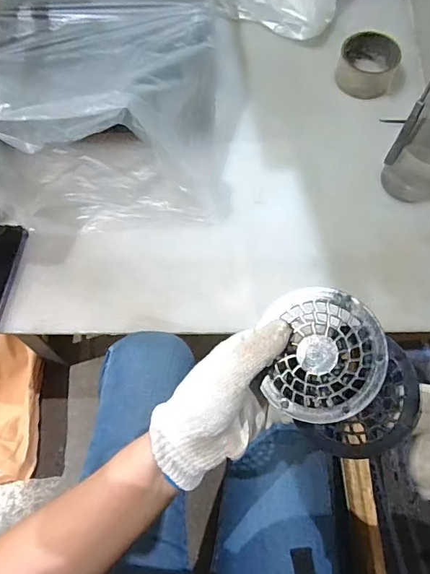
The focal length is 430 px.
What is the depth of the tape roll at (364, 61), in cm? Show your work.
Opposite edges: (368, 30), (368, 100)
Actual size ~ 10.4 cm
Apparent size = 100 - 30 = 70 px
Depth = focal length * actual size / apparent size = 430 * 10.4 / 70 = 63.9 cm
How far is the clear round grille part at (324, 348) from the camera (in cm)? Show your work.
Opposite edges: (323, 288), (323, 425)
Actual size ~ 10.4 cm
Apparent size = 425 - 288 = 137 px
Depth = focal length * actual size / apparent size = 430 * 10.4 / 137 = 32.6 cm
